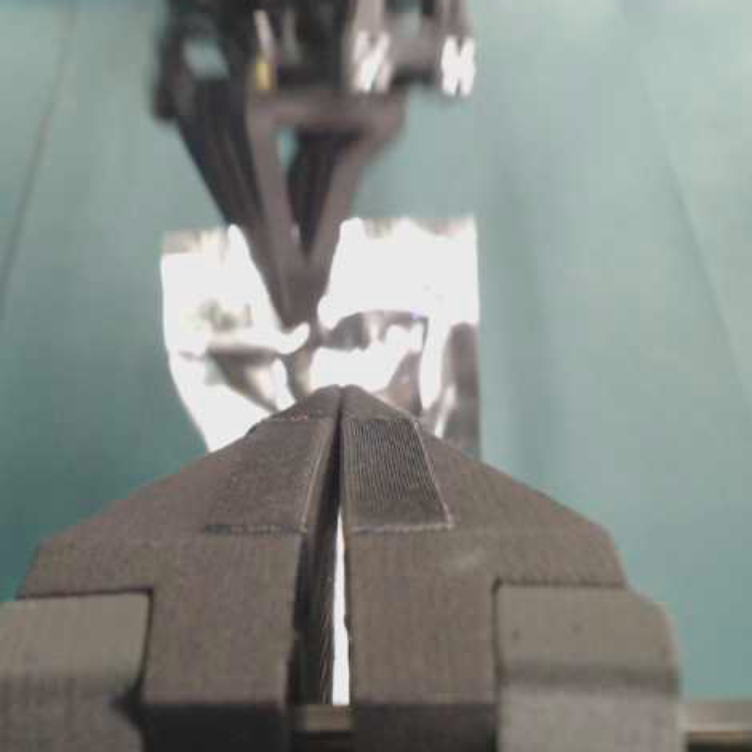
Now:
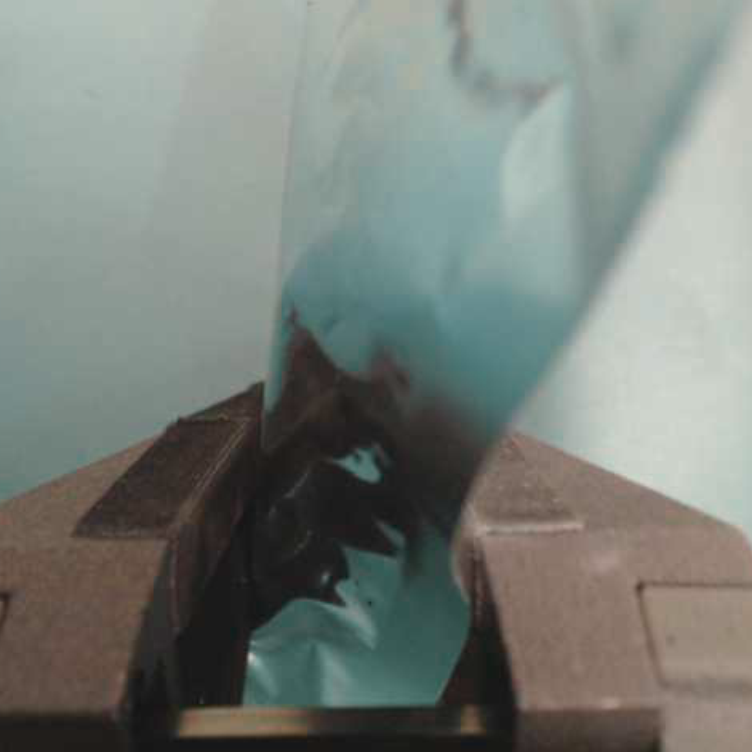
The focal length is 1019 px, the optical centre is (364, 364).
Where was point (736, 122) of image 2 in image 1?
[513, 322]
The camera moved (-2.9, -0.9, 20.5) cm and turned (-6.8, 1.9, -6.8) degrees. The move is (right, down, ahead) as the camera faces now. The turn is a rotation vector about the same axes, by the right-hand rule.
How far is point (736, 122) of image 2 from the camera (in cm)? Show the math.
In image 1: (513, 322)
Lens distortion: small
Corrected for the turn = (513, 322) rotated by (6.8, -1.9, 6.8) degrees = (491, 217)
Parallax in x = 491 - 736 = -245 px
Pixels from centre = 491 - 364 = 127 px
Depth = (focal length * move right - pixels from centre * move ahead) / parallax = (1019 * (-2.9) - 127 * 20.5) / (-245) = (-2955.1 - 2603.5) / (-245) = -5558.6 / (-245) = 22.7 cm
